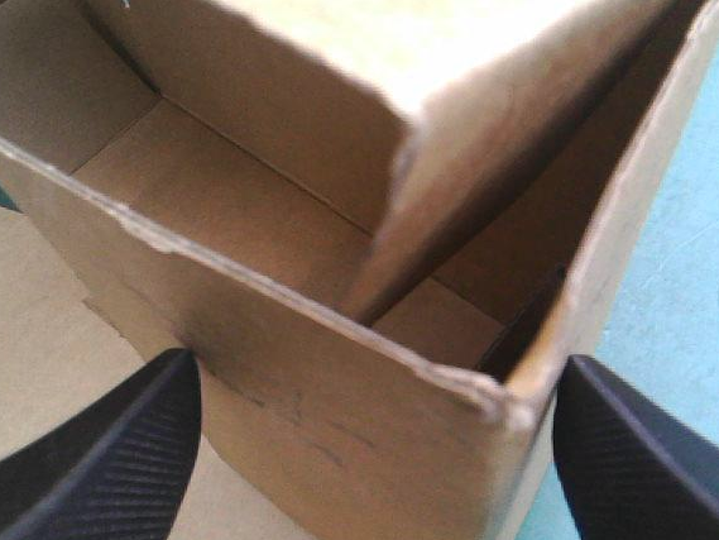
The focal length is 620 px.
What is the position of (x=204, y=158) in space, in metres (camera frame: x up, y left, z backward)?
(0.056, 0.078, -0.312)

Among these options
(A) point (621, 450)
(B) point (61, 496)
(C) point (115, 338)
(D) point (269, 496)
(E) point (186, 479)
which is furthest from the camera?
(C) point (115, 338)

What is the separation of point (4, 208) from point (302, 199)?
0.562 ft

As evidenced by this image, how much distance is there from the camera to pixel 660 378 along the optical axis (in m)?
0.25

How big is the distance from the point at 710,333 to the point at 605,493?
18.3cm

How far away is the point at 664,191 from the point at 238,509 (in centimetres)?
22.8

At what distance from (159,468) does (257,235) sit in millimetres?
194

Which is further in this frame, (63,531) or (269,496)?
(269,496)

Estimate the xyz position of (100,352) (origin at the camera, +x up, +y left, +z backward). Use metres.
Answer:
(-0.037, 0.118, -0.292)

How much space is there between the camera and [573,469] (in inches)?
4.48

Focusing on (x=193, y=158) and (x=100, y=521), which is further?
(x=193, y=158)

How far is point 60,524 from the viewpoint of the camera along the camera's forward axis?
0.07 metres

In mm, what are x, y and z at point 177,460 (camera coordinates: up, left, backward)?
(-33, 32, -112)

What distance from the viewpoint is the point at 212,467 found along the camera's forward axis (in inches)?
10.15

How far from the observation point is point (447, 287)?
275 mm

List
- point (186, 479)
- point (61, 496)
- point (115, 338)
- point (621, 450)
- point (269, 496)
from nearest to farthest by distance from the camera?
point (61, 496) < point (621, 450) < point (186, 479) < point (269, 496) < point (115, 338)

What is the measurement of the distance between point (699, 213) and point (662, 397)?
0.09 metres

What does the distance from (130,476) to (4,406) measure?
232 mm

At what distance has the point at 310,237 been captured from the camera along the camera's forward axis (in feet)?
0.94

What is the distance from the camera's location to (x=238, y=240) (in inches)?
11.50

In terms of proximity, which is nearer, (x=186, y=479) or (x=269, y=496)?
(x=186, y=479)

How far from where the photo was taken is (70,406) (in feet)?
0.93

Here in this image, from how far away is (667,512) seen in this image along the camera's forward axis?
82 millimetres
